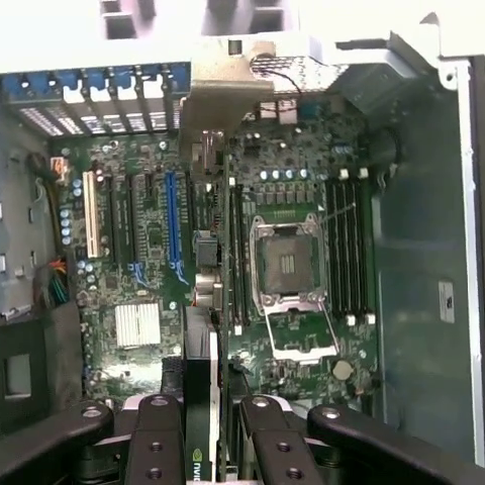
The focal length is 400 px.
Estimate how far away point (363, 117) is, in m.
0.411
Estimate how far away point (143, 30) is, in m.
0.422
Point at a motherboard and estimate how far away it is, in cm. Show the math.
Pixel: (140, 221)
Endpoints: (68, 284), (372, 245)
Size in the image = √((372 − 68)² + (284 − 245)²) = 306 px
Physical size ≈ 31.4 cm
Distance from the camera = focal length × physical size / size in the image = 400 × 31.4 / 306 = 41.0 cm
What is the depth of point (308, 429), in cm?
9.8
